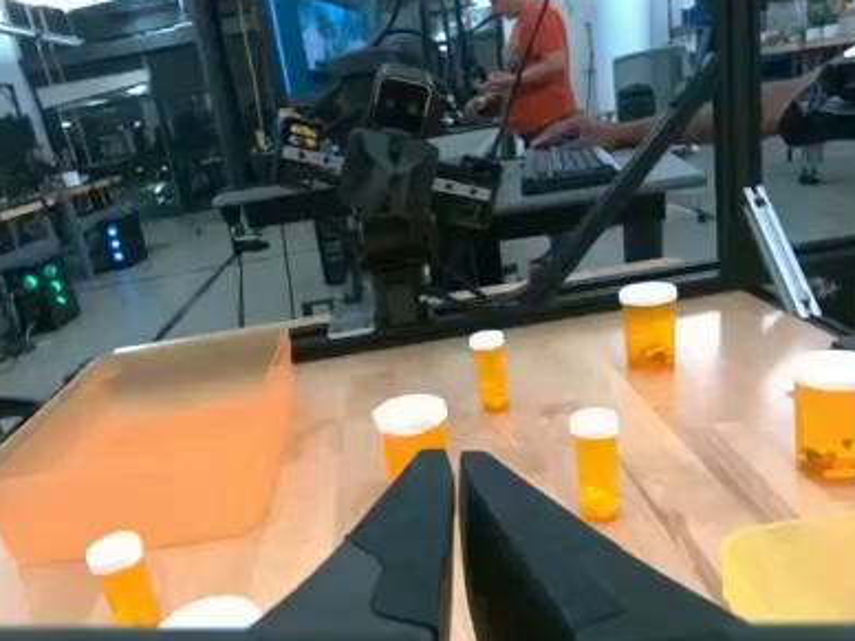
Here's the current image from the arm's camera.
In an image editor, if I drag the gripper horizontally until it overlaps the wide white round cap at pixel (834, 368), which direction, left or right, do I drag? Format: JSON
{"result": "right"}
Turning the photo upside down by spinning it 180 degrees, on which side would the wide white round cap at pixel (834, 368) appear, right or left? Format: JSON
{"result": "left"}
